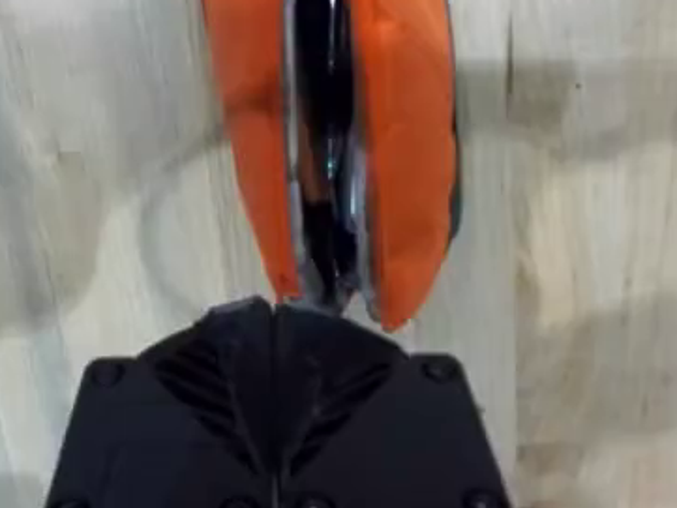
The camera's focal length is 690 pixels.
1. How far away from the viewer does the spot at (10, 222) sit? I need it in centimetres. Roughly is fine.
Approx. 34 centimetres.
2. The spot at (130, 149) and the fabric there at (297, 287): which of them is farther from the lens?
The spot at (130, 149).
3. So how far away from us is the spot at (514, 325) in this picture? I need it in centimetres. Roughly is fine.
Approx. 33 centimetres.
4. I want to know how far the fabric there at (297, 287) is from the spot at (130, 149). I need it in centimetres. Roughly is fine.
Approx. 13 centimetres.
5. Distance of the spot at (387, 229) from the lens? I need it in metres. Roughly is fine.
Approx. 0.23 metres.
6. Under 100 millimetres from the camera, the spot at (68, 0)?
No.
